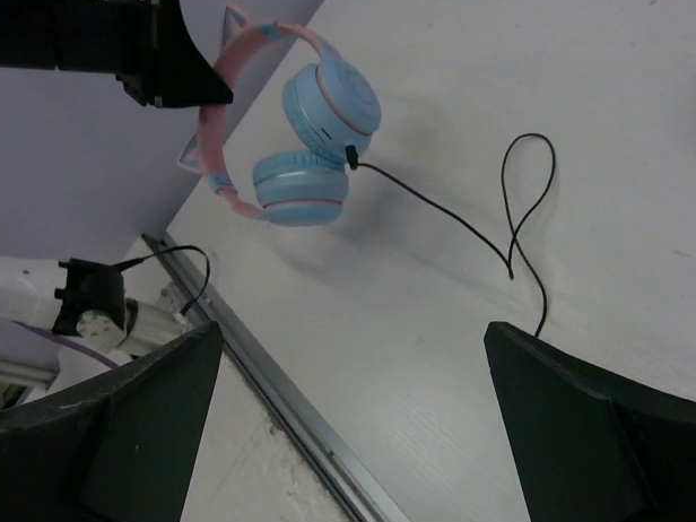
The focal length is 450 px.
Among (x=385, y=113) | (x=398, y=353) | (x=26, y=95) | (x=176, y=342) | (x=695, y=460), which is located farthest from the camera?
(x=26, y=95)

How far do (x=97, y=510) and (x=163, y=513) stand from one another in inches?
1.18

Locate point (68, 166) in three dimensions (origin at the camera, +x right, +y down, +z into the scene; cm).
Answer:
(-43.8, -14.8, 70.0)

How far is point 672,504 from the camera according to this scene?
6.2 cm

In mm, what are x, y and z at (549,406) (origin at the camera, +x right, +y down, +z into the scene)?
(46, 33, 100)

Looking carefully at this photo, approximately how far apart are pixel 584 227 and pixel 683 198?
6.6 centimetres

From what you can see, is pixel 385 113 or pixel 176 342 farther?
pixel 385 113

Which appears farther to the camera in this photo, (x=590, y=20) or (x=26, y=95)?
(x=26, y=95)

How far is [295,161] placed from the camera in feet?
1.17

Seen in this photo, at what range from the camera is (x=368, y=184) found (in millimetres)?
515

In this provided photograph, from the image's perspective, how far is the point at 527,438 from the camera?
11.4 centimetres

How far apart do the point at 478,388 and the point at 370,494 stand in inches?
4.95

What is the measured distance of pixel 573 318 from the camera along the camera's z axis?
320 millimetres

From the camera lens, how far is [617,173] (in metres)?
0.34

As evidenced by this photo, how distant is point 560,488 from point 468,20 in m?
0.56

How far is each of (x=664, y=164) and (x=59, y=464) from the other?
0.40 m

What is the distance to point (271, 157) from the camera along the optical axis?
365 mm

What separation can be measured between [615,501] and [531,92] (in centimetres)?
43.1

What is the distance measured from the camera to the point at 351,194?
526 mm

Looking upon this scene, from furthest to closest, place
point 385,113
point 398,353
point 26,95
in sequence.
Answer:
point 26,95, point 385,113, point 398,353

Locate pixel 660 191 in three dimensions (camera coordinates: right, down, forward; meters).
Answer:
(0.230, -0.051, 0.319)

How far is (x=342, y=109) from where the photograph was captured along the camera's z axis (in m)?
0.34

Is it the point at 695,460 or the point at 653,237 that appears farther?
the point at 653,237
